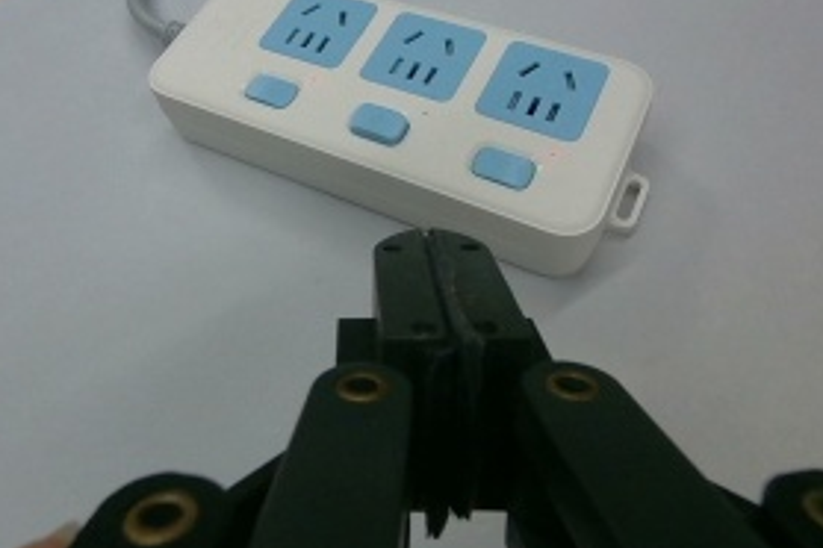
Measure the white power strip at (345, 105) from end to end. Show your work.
Physical span ~ 17.5 cm
Edge pixels: (161, 58), (647, 183)
Span in the image = sqrt((647 - 161)**2 + (183 - 58)**2) = 502 px
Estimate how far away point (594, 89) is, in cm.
20.0
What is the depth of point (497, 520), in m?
0.170
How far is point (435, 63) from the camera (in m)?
0.214
